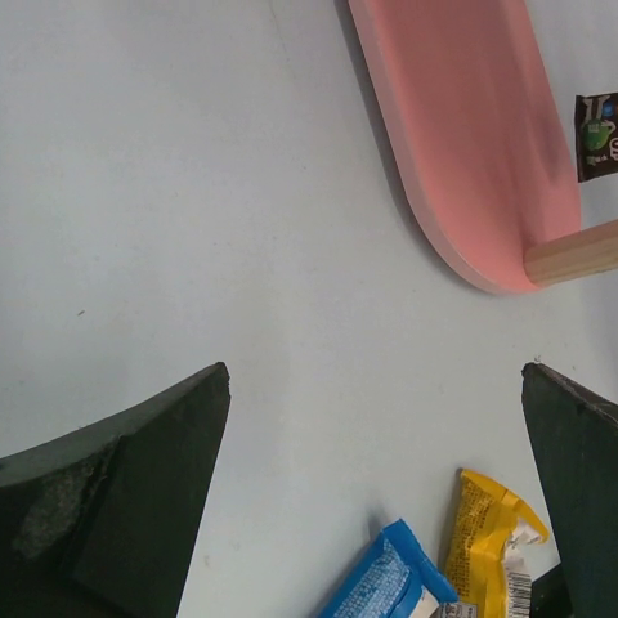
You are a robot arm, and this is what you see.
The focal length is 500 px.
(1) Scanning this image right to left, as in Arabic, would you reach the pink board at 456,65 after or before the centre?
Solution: before
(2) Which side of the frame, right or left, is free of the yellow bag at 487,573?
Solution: left
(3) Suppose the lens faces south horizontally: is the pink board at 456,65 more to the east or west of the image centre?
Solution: west
